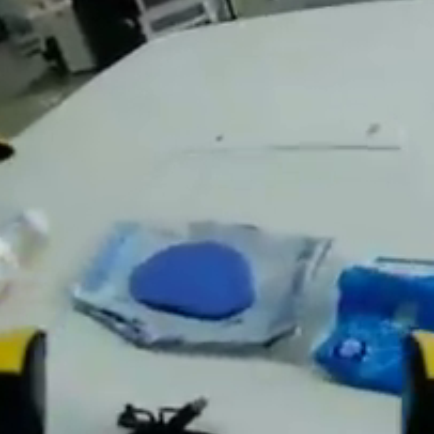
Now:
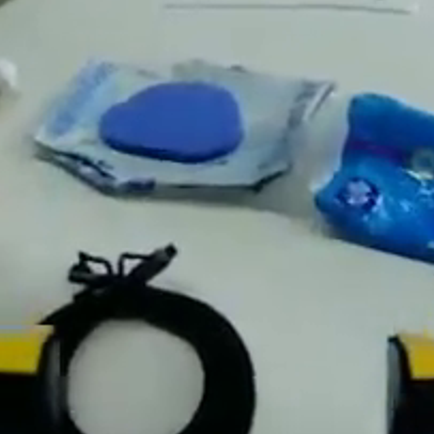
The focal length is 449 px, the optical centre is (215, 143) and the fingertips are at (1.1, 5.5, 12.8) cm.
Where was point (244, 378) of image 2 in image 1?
out of view
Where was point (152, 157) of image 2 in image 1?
[178, 313]
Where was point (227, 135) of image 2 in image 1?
[241, 295]
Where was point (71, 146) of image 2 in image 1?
[106, 303]
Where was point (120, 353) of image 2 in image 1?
out of view
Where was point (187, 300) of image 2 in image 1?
out of view
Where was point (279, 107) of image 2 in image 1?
[284, 267]
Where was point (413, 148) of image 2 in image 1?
[397, 302]
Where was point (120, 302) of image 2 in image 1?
out of view
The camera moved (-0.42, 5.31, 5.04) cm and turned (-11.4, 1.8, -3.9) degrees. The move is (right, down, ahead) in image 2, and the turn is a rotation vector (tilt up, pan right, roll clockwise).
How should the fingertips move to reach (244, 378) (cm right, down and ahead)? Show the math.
In image 1: out of view, so can't triangulate
Estimated depth ≈ 16.6 cm
Right of the camera ≈ 1.2 cm
Down from the camera ≈ 9.6 cm
Offset = (right, down, depth) − fingertips = (1.2, 9.6, 16.6) − (1.1, 5.5, 12.8) = (0.1, 4.1, 3.8) cm
Would closing now pinch that exact spot? no
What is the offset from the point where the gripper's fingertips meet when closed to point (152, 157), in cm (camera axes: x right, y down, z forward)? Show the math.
In image 1: (178, 313)
Lens distortion: too large to triangulate
Estimated depth ≈ 29.7 cm
Right of the camera = (x − centre x) × depth ÷ focal length = (152 − 215) × 29.7 ÷ 449 = -4.2 cm
Down from the camera = (y − centre y) × depth ÷ focal length = (157 − 143) × 29.7 ÷ 449 = 0.9 cm
Offset = (right, down, depth) − fingertips = (-4.2, 0.9, 29.7) − (1.1, 5.5, 12.8) = (-5.3, -4.6, 16.9) cm
Would closing now pinch that exact spot? no
